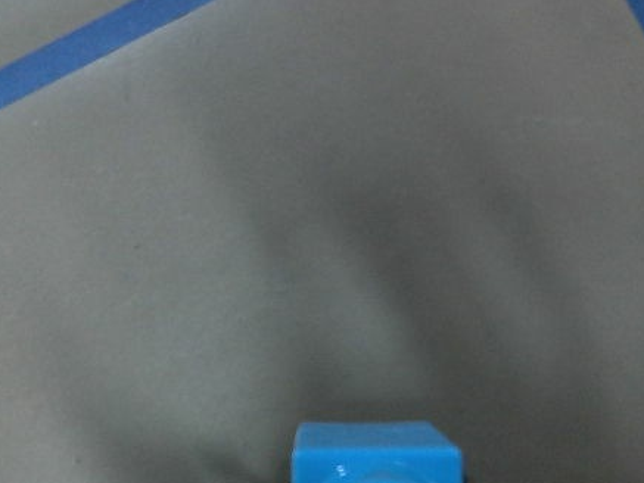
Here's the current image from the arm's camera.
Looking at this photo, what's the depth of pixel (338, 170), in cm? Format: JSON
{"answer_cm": 17.7}

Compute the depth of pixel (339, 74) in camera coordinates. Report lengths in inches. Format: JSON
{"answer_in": 7.1}

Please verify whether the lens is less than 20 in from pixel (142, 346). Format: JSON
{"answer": true}

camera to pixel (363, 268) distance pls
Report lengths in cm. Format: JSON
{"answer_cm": 17.5}

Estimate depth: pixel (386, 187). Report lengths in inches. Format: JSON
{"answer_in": 7.0}

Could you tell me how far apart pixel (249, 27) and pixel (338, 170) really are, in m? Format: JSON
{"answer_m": 0.044}

